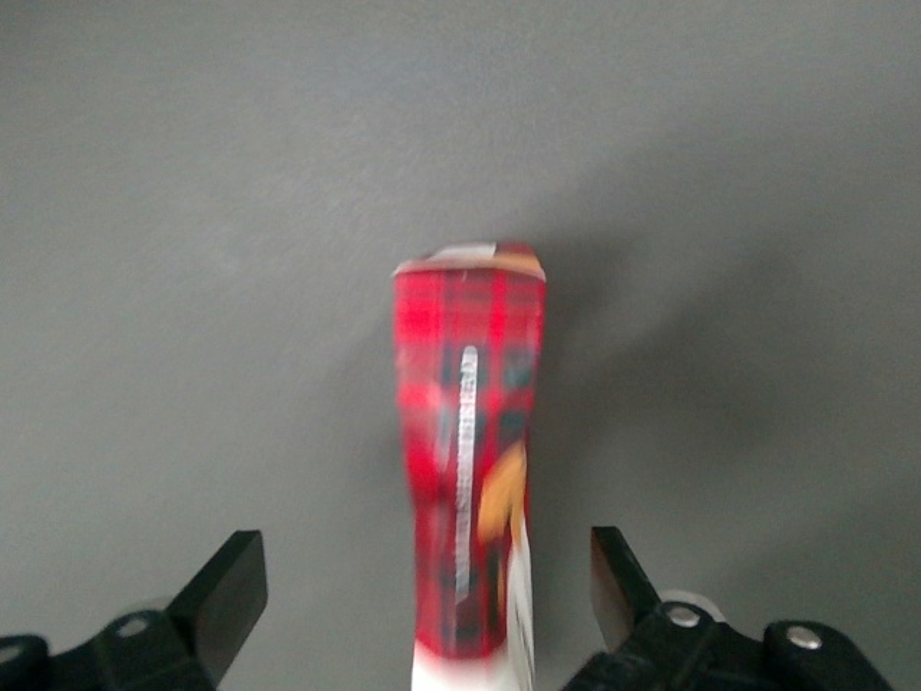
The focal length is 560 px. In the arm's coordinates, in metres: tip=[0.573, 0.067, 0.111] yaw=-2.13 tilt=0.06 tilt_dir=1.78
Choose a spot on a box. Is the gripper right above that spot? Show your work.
Box: pixel (471, 491)
Going straight down, the gripper lands at: (423, 531)
Error right in the image ≈ 0.014 m
Error up in the image ≈ 0.015 m
Image right, in the arm's axes = (cos(yaw), sin(yaw)) = (cos(-2.13), sin(-2.13)) = (-0.531, -0.848)
Image up, in the arm's axes = (-sin(yaw), cos(yaw)) = (0.848, -0.531)
Move = error right · image right + error up · image up = 0.014 · (-0.531, -0.848) + 0.015 · (0.848, -0.531) = (0.005, -0.020) m
Target = tip + move = (0.573, 0.067) + (0.005, -0.020) = (0.578, 0.047) m
Length of the move = √(0.005² + (-0.020)²) = 0.021 m
Lined up (within 0.02 m)? 0.021 ≥ 0.02, so no
